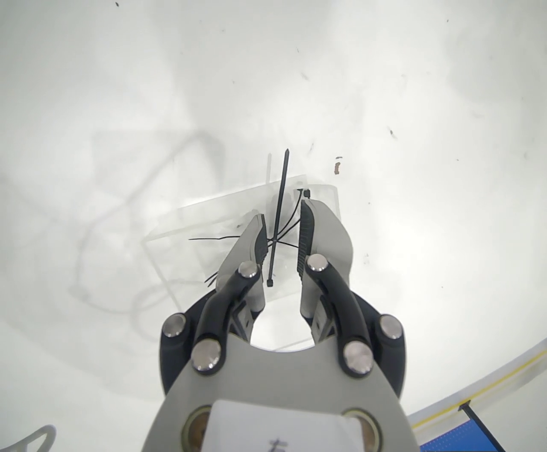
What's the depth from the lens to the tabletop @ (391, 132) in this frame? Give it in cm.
13.0 centimeters.
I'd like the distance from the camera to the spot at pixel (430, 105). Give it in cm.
The depth is 12.9 centimeters.
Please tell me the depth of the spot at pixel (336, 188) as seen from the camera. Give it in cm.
About 13.7 centimeters from the camera.
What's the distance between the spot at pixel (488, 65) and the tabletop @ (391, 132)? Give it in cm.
My estimate is 8.8 centimeters.
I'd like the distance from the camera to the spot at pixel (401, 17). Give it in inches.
It's 4.3 inches away.
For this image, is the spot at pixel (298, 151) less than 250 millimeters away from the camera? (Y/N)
Y
